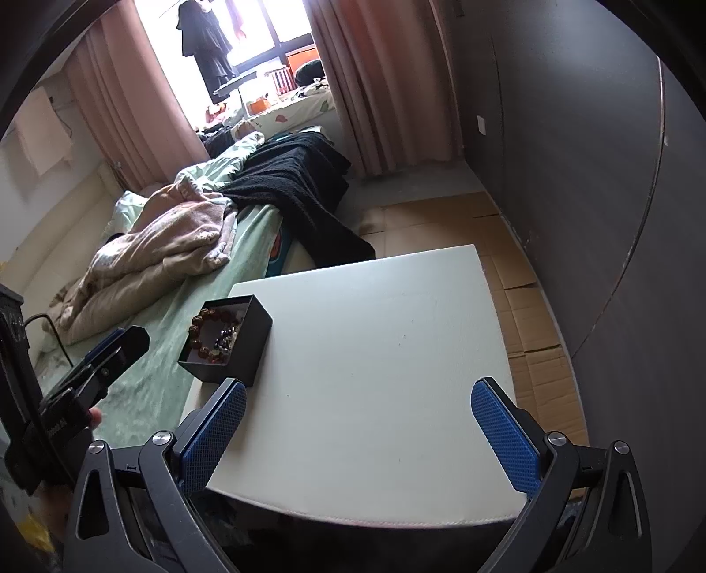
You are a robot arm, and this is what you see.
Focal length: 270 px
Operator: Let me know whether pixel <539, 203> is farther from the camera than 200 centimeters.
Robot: No.
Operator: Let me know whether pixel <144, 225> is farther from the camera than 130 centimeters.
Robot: No.
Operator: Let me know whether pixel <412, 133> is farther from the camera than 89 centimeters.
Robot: Yes.
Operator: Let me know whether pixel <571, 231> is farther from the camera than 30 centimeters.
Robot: Yes.
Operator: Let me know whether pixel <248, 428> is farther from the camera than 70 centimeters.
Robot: No.
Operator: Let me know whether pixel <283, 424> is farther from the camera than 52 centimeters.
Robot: No.
